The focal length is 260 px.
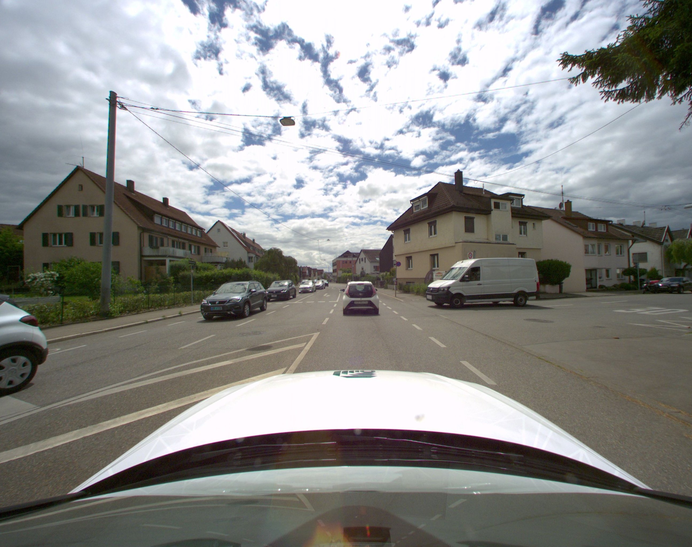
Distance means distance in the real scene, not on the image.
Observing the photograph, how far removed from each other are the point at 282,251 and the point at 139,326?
35.2 meters

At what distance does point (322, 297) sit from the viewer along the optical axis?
23.0 meters

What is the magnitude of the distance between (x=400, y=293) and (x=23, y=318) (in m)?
22.7

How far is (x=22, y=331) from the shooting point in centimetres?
394

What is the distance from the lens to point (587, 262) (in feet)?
89.0

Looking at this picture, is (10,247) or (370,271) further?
(370,271)

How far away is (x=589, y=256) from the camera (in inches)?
1076

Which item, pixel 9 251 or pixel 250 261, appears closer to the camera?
pixel 9 251

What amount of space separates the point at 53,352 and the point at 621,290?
135 feet

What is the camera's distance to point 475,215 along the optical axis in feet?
71.7

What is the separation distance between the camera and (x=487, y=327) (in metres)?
7.67

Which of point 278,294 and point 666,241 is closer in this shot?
point 278,294

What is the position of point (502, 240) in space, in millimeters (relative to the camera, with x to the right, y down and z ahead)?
(13168, -2670, 22494)

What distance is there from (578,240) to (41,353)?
3765 cm

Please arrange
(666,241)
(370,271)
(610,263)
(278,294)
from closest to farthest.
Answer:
(278,294), (610,263), (666,241), (370,271)

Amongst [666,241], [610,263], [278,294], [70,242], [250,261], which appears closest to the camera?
[278,294]

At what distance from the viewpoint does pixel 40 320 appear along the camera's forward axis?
419 centimetres

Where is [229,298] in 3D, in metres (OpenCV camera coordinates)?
(-4.95, 1.06, 10.58)

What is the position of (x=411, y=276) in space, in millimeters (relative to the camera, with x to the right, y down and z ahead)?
(6245, 419, 26479)

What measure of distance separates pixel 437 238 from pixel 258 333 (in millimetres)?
19102

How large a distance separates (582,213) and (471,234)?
2637cm

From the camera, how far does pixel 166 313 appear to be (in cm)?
1268

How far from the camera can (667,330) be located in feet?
23.7
